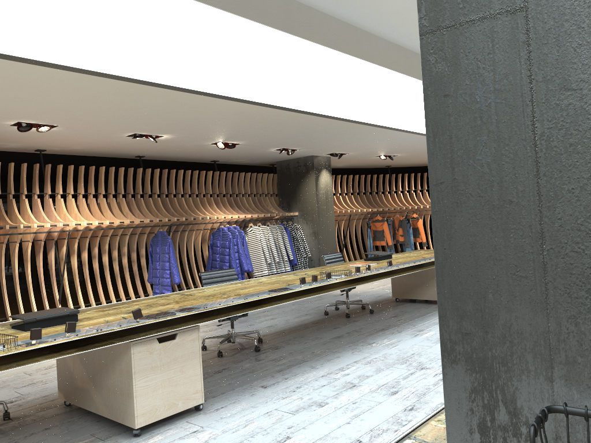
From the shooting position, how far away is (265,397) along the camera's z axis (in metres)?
3.99

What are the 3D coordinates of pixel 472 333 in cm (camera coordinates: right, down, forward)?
(34, 23, 97)

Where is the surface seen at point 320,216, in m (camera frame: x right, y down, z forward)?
(0.54, 0.07, 11.24)

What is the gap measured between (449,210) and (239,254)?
8.94 meters

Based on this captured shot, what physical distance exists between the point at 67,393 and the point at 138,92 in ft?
9.59

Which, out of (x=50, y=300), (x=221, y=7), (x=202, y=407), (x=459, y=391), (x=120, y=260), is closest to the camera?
(x=459, y=391)

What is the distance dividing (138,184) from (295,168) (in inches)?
143

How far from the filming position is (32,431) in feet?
11.8

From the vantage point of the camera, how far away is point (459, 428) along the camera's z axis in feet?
3.26

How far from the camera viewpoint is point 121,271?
16.4 metres

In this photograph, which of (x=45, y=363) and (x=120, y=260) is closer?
(x=45, y=363)

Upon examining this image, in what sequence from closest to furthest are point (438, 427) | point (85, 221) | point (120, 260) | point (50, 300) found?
point (438, 427), point (85, 221), point (50, 300), point (120, 260)

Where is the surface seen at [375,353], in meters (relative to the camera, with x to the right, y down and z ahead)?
(0.79, 1.39, 5.06)

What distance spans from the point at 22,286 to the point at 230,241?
25.7ft

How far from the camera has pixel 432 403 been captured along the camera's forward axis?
3.63m

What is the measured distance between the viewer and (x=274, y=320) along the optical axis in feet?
23.3

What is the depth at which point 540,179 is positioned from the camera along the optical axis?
0.89m

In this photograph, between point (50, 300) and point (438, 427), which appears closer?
point (438, 427)

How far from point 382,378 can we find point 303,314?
3196mm

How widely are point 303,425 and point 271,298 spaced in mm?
1449

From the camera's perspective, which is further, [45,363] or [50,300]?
[50,300]

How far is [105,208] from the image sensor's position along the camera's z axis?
8.77 meters

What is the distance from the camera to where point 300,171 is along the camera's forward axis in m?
11.4
